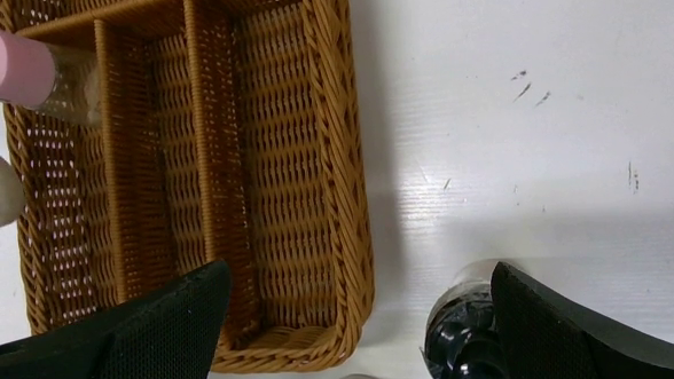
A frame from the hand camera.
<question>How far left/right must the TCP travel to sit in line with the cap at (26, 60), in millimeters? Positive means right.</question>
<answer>-230</answer>
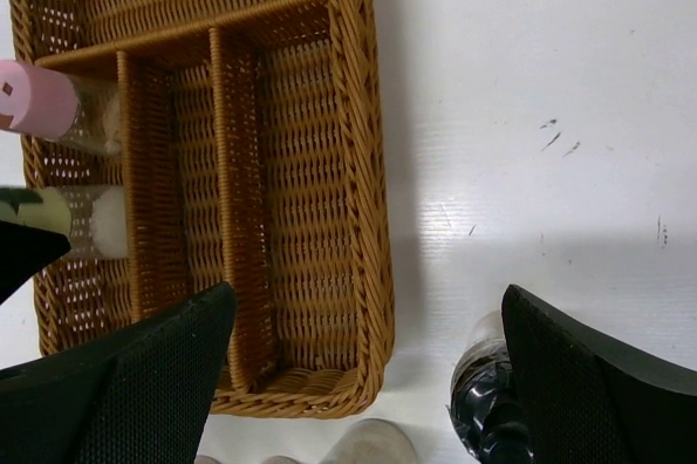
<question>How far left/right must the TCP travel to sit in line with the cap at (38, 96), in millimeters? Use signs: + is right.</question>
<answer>-220</answer>
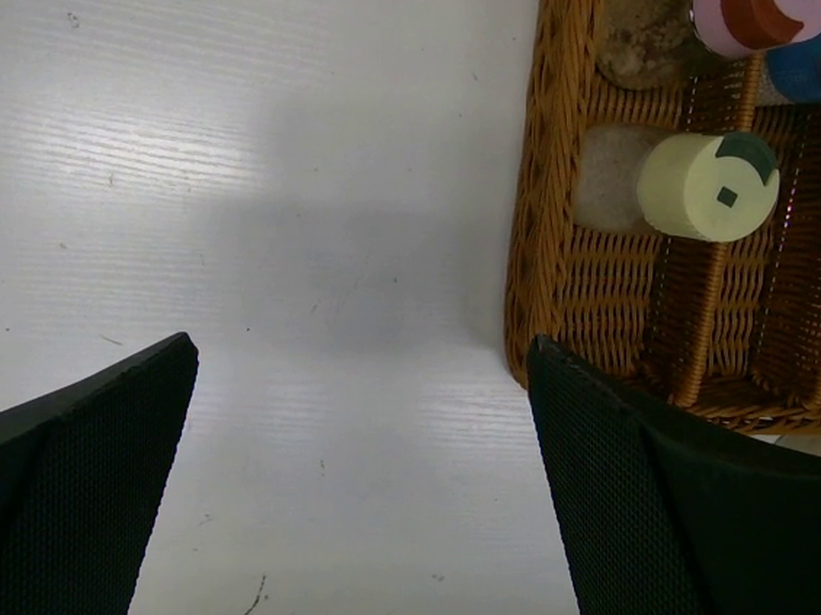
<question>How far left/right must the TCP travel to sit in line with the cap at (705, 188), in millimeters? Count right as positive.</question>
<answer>142</answer>
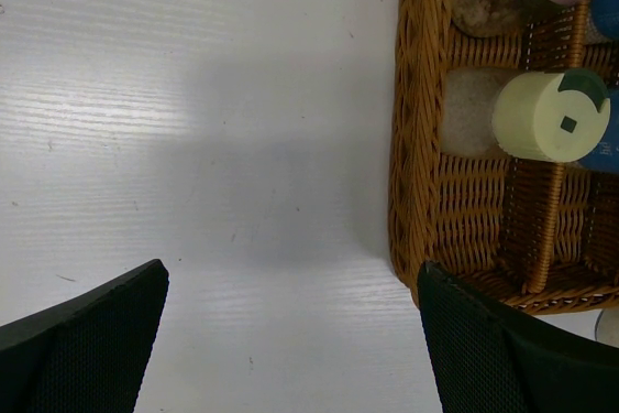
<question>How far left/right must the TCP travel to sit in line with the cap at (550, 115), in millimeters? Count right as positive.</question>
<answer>127</answer>
